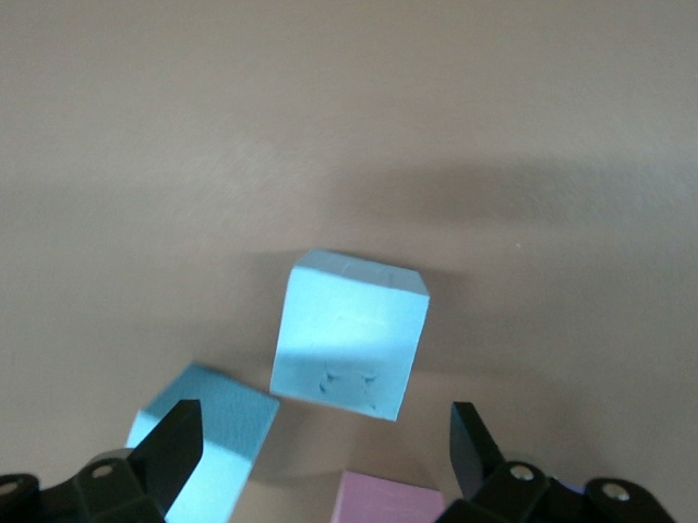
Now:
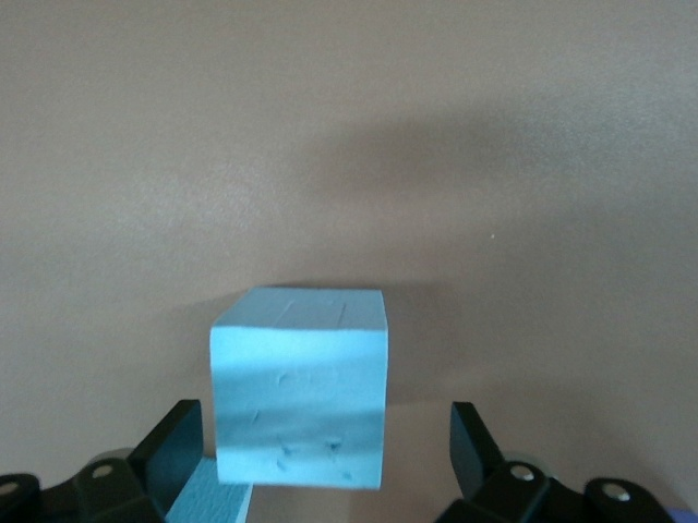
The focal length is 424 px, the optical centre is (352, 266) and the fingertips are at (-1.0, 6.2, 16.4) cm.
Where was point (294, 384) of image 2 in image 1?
[347, 324]
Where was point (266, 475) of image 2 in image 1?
[309, 393]
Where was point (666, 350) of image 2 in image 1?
[641, 366]
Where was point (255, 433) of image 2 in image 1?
[308, 357]
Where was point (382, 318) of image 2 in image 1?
[423, 289]
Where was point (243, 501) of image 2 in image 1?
[267, 423]
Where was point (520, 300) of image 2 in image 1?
[530, 302]
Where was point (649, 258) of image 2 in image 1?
[642, 288]
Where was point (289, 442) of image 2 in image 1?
[333, 370]
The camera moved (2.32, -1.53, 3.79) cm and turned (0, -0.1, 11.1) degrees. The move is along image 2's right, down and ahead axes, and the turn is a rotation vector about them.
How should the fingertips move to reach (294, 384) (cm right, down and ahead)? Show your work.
In image 1: (347, 324)
Lens distortion: small
Without the rotation = (347, 324) rotated by (0, 0.1, -11.1) degrees = (359, 324)
Parallax in x = 359 - 294 = 65 px
Pixels from centre = 359 - 352 = 7 px
Depth = (focal length * move right - pixels from centre * move ahead) / parallax = (424 * 2.32 - 7 * 3.79) / 65 = (983.68 - 26.53) / 65 = 957.15 / 65 = 14.7 cm
Right of the camera = (x - centre x) * depth / focal length = (294 - 352) * 14.7 / 424 = -2.0 cm
Down from the camera = (y - centre y) * depth / focal length = (384 - 266) * 14.7 / 424 = 4.1 cm
From the fingertips = (right, down, depth) - fingertips = (-2.0, 4.1, 14.7) - (-1.0, 6.2, 16.4) = (-1.0, -2.1, -1.7) cm
Would the fingertips close on that exact spot? no
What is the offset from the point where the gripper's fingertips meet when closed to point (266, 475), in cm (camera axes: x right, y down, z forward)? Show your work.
In image 1: (309, 393)
Lens distortion: small
Without the rotation = (309, 393) rotated by (0, 0.1, -11.1) degrees = (335, 399)
Parallax in y = 399 - 475 = -76 px
Pixels from centre = 399 - 266 = 133 px
Depth = (focal length * move down - pixels from centre * move ahead) / parallax = (424 * (-1.53) - 133 * 3.79) / (-76) = (-648.72 - 504.07) / (-76) = -1152.79 / (-76) = 15.2 cm
Right of the camera = (x - centre x) * depth / focal length = (266 - 352) * 15.2 / 424 = -3.1 cm
Down from the camera = (y - centre y) * depth / focal length = (475 - 266) * 15.2 / 424 = 7.5 cm
From the fingertips = (right, down, depth) - fingertips = (-3.1, 7.5, 15.2) - (-1.0, 6.2, 16.4) = (-2.1, 1.3, -1.2) cm
Would the fingertips close on that exact spot? maybe
